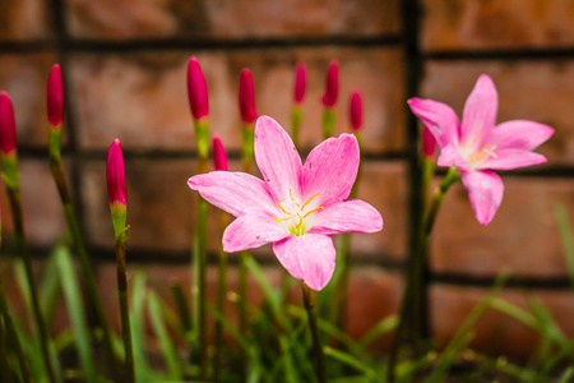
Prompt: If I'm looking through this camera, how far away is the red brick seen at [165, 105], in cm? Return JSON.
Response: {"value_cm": 64.0}

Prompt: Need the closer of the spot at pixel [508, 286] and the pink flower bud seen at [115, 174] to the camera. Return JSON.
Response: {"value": "pink flower bud seen at [115, 174]"}

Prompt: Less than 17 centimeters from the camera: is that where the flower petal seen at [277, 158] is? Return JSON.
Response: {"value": false}

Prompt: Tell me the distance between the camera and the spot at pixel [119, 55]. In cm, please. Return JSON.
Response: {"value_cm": 63.7}

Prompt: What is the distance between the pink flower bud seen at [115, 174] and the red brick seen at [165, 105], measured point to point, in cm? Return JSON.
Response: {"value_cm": 30.9}

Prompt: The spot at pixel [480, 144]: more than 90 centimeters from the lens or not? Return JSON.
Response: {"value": false}

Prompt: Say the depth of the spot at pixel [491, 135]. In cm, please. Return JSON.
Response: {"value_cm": 38.6}

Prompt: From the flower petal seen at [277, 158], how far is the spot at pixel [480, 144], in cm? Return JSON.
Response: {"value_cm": 9.4}

